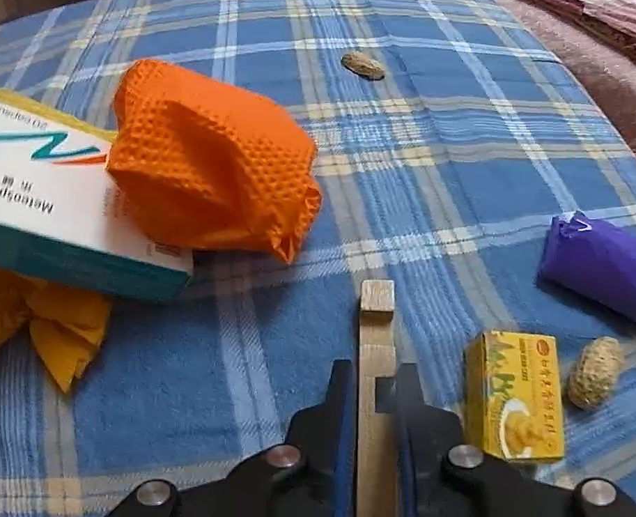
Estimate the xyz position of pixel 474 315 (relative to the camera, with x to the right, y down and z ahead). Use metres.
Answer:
(0.054, 0.020, 0.141)

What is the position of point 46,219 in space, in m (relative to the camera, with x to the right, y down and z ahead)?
(-0.076, -0.011, 0.101)

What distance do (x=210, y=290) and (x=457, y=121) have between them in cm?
14.6

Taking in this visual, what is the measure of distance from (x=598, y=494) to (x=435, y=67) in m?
0.234

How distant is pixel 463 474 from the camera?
0.071m

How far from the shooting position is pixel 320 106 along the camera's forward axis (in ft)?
0.660

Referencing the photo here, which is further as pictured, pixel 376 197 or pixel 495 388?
pixel 376 197

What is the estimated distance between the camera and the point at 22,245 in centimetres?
9.8

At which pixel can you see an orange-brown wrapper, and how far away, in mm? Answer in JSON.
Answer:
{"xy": [32, 323], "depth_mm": 123}

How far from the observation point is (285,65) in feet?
0.724

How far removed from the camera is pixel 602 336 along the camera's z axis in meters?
0.138

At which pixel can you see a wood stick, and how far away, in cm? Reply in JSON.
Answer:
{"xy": [374, 359], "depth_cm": 12.8}

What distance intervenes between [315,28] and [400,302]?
194mm

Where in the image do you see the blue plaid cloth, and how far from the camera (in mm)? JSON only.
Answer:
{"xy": [245, 430], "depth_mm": 119}

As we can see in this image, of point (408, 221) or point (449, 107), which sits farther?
point (449, 107)

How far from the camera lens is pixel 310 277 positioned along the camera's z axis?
0.149 meters

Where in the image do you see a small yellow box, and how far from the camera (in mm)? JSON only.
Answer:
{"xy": [515, 396], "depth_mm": 110}

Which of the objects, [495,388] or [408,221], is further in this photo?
[408,221]

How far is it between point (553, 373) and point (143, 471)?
129 millimetres

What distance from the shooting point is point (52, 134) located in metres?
0.117

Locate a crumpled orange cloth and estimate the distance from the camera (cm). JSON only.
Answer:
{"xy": [212, 166], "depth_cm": 11.1}

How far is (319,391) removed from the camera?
0.417 feet
